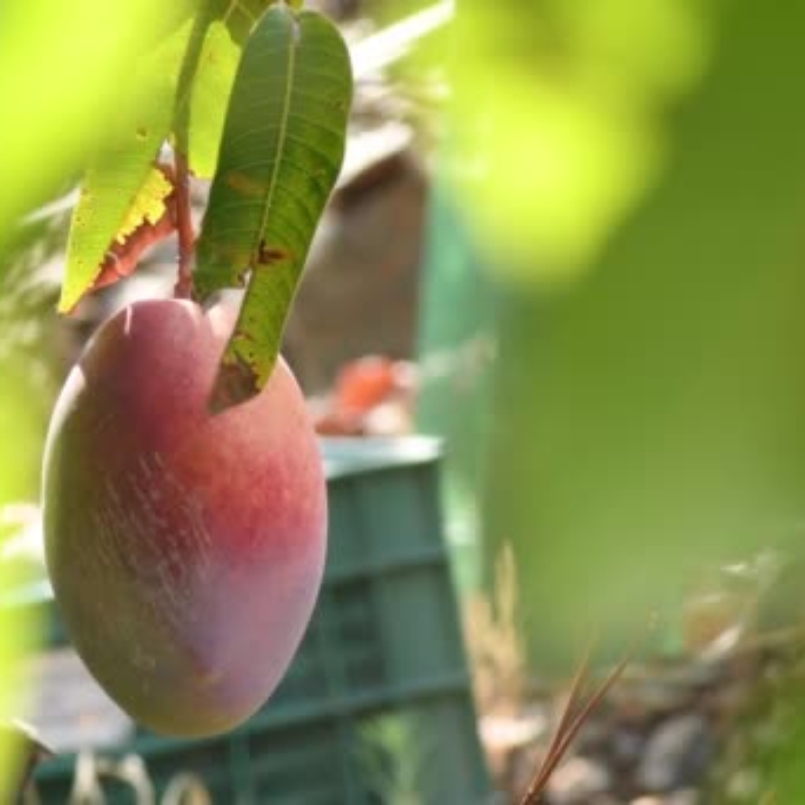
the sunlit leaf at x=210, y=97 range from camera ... 80.0cm
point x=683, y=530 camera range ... 43.9cm
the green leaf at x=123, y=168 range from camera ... 75.2cm
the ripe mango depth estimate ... 90.1cm
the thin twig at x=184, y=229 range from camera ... 89.7cm
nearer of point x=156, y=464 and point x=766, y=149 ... point x=766, y=149
